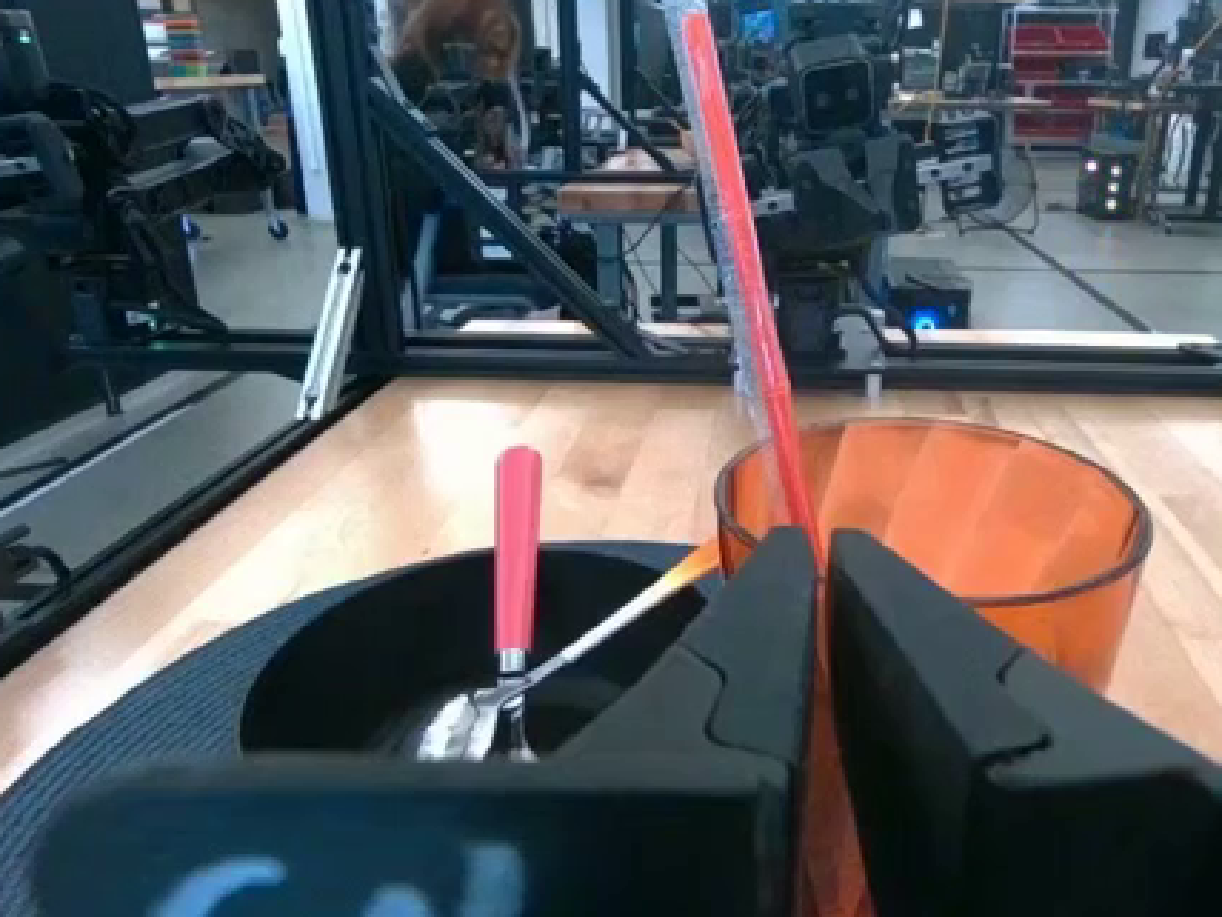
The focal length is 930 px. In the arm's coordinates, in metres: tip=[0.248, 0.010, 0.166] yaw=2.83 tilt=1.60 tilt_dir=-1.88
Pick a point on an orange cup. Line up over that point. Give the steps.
Orange cup: pixel (1015, 521)
Spot straight below the gripper: below the picture
Gap right in the picture ≈ 0.058 m
Gap up in the picture ≈ 0.108 m
Picture right, in the arm's axes = (cos(yaw), sin(yaw)) = (cos(2.83), sin(2.83)) = (-0.952, 0.307)
Picture up, in the arm's axes = (-sin(yaw), cos(yaw)) = (-0.307, -0.952)
Move = gap right * picture right + gap up * picture up = 0.058 * (-0.952, 0.307) + 0.108 * (-0.307, -0.952) = (-0.088, -0.085) m
New position = tip + move = (0.248, 0.010) + (-0.088, -0.085) = (0.160, -0.075) m
Length of the move = sqrt((-0.088)^2 + (-0.085)^2) = 0.122 m
Lined up before the move (within 0.02 m)? 0.122 >= 0.02, so no
